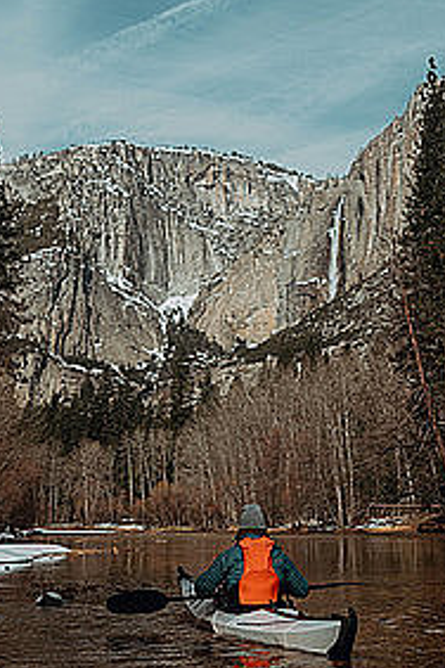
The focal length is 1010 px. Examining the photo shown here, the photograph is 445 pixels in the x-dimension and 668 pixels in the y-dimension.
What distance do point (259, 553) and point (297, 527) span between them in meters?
59.5

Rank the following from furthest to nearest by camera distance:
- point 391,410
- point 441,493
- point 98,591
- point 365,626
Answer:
point 391,410
point 441,493
point 98,591
point 365,626

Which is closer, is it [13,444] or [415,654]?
[415,654]

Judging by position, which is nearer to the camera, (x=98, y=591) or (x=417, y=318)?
(x=98, y=591)

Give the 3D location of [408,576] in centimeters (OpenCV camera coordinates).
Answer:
(357, 463, 1952)

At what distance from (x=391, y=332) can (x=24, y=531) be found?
36646mm

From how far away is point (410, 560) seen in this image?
2489 cm

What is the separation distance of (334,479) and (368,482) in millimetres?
3371

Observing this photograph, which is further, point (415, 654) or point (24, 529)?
point (24, 529)

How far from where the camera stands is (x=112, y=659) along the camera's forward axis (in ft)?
34.2

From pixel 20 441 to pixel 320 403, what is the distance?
3244 cm

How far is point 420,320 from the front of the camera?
134ft

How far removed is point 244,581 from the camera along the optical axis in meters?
11.5

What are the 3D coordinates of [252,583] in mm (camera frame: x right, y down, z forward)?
(336, 2769, 11407)

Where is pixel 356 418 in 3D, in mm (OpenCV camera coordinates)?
(9706, 6033, 73127)

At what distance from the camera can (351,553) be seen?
3167cm

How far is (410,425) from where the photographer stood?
153ft

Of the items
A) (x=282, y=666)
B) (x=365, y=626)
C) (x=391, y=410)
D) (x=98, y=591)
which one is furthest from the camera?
(x=391, y=410)

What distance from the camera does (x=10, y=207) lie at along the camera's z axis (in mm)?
48729

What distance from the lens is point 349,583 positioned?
18215 mm

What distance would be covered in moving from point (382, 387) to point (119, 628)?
52.5 meters

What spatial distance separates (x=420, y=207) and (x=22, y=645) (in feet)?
113

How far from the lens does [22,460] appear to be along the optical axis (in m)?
44.9
